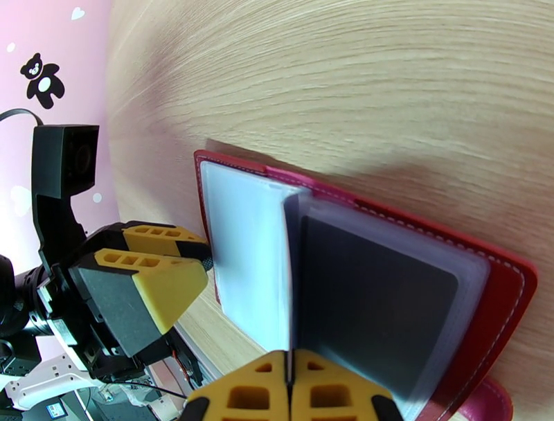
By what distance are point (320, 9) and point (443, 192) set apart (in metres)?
0.069

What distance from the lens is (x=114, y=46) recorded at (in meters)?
0.336

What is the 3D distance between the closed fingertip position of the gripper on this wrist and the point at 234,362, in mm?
158

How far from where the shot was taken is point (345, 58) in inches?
3.00

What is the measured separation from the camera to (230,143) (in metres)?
0.134

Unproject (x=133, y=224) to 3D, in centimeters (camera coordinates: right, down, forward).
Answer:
(-10.9, 0.4, 18.5)

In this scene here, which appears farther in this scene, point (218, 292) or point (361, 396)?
point (218, 292)

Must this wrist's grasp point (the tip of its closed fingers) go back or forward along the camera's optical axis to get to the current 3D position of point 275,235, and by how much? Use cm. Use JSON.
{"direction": "forward", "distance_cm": 2.7}

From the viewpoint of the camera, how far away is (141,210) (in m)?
0.338

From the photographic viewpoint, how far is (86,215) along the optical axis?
54.3cm

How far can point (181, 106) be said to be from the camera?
0.169 metres

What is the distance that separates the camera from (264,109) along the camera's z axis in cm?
11.0

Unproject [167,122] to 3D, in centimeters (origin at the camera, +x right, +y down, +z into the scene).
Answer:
(-8.9, -7.1, 19.5)

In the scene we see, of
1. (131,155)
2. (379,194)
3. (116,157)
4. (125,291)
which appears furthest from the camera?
(116,157)

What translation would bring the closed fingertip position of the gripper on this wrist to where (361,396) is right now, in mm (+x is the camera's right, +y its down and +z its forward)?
(16, -4, -29)

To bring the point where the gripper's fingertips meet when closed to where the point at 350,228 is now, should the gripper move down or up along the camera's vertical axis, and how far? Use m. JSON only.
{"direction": "up", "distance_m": 0.046}

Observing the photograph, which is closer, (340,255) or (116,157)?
(340,255)

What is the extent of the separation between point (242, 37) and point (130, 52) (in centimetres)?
24.9

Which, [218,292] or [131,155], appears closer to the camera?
[218,292]

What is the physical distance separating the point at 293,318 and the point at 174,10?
0.684 feet

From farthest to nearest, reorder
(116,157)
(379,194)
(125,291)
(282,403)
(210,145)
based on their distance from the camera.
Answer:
(116,157) → (210,145) → (125,291) → (379,194) → (282,403)

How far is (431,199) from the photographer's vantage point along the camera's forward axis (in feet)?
0.228

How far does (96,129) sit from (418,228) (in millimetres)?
188

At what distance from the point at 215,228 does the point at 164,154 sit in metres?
0.099

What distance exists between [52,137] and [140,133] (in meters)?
0.158

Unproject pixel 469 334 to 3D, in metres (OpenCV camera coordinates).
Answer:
(0.050, 0.032, 0.063)

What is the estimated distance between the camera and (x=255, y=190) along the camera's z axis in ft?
0.392
